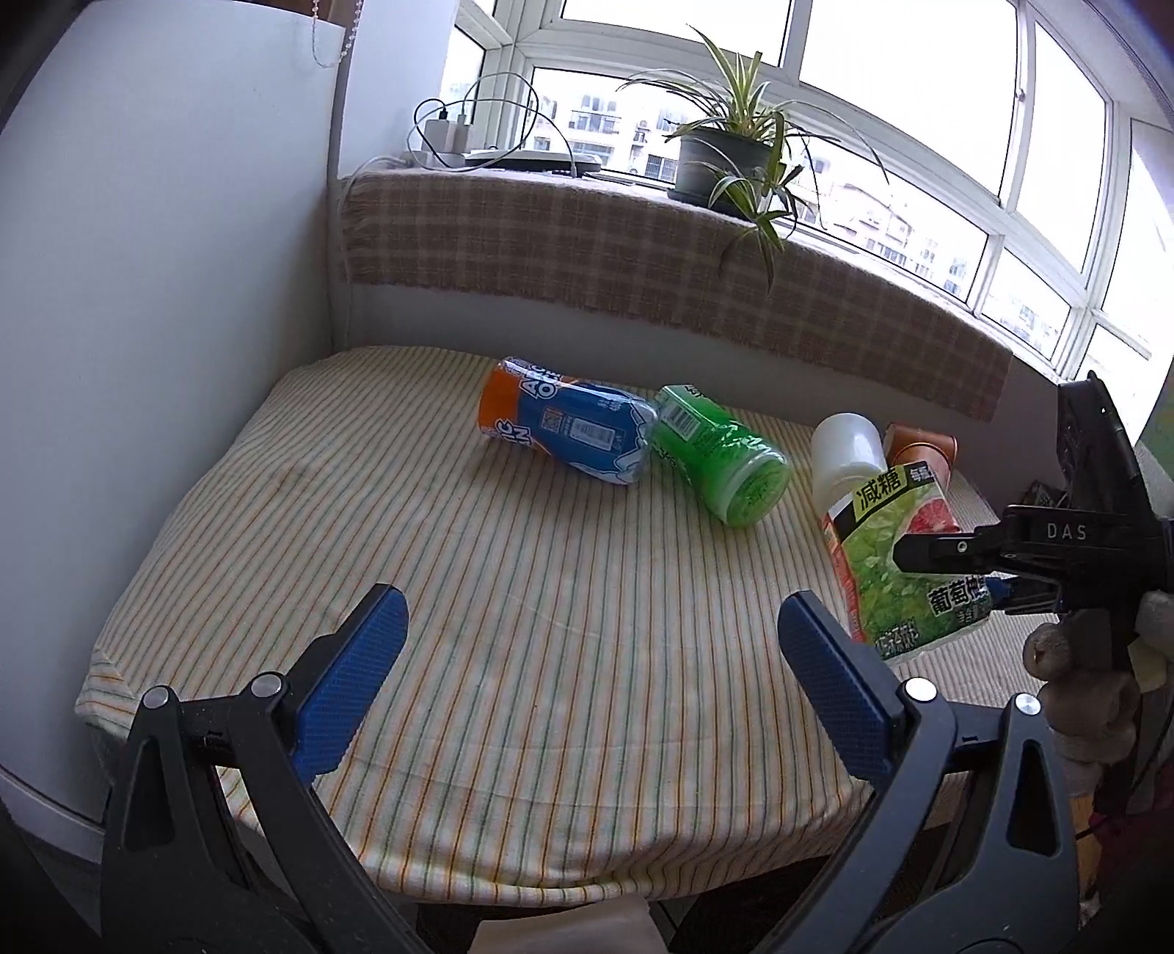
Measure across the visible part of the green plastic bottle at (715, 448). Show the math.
Real size ≈ 5.8 cm
Opposite edges: (690, 483), (737, 420)
Size in pixels = sqrt((737 - 690)^2 + (483 - 420)^2) = 79 px
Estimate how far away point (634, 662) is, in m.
0.22
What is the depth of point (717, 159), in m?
0.46
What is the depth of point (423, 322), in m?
0.49
